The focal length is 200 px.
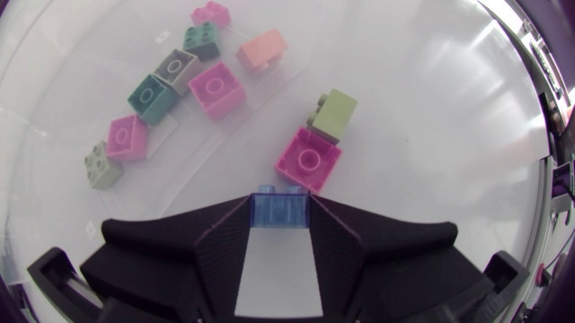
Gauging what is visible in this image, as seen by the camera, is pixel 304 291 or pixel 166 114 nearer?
pixel 304 291

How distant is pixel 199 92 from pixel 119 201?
0.122m

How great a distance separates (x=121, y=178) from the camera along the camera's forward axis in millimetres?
141

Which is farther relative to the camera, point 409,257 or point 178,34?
point 178,34

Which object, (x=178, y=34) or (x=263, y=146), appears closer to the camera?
(x=263, y=146)

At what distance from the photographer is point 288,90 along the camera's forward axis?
0.523 ft

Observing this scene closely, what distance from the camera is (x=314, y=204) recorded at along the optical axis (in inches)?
3.50

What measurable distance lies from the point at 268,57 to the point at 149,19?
8.99 inches

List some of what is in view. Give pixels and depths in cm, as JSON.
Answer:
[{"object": "small blue brick", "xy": [280, 208], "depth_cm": 10.1}]

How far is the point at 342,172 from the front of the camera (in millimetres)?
139

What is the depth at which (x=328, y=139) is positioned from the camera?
0.121 meters

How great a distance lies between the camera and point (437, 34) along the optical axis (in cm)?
18.8

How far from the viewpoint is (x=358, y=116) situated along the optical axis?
0.498 feet

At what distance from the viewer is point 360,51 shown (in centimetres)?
17.2

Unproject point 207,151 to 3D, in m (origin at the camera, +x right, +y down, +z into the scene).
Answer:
(-0.054, 0.004, 0.146)

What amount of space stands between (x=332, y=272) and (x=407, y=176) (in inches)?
4.48

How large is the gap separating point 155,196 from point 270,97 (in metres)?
0.122

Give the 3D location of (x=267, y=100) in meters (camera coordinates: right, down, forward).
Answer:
(-0.009, -0.036, 0.157)
